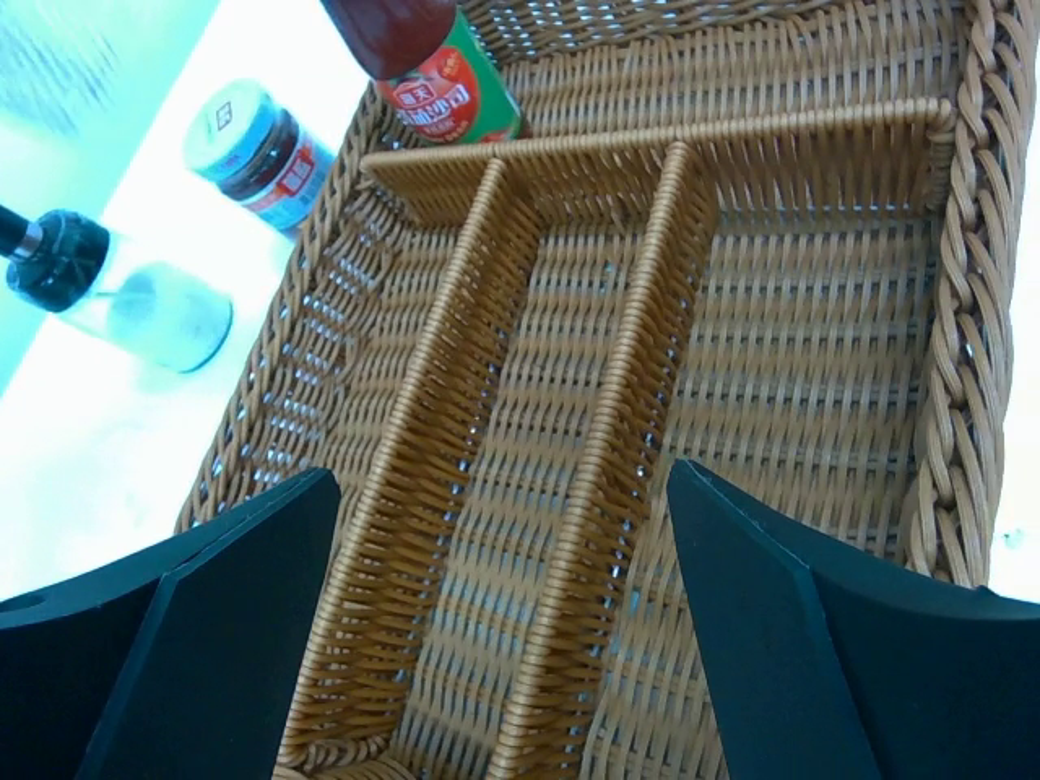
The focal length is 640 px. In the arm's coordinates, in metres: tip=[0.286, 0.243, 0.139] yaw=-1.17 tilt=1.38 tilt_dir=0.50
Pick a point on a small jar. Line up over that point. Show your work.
Small jar: at (247, 145)
Going straight down, the gripper lands at: (649, 567)
Error right in the picture ≈ -0.166 m
Error up in the picture ≈ 0.223 m
Picture right, in the arm's axes = (cos(yaw), sin(yaw)) = (cos(-1.17), sin(-1.17)) = (0.390, -0.921)
Picture up, in the arm's axes = (-sin(yaw), cos(yaw)) = (0.921, 0.390)
Move = error right * picture right + error up * picture up = -0.166 * (0.390, -0.921) + 0.223 * (0.921, 0.390) = (0.141, 0.240) m
New position = tip + move = (0.286, 0.243) + (0.141, 0.240) = (0.427, 0.483) m
Distance to move = sqrt(0.141^2 + 0.240^2) = 0.278 m
Lined up before the move (within 0.02 m)? 0.278 >= 0.02, so no
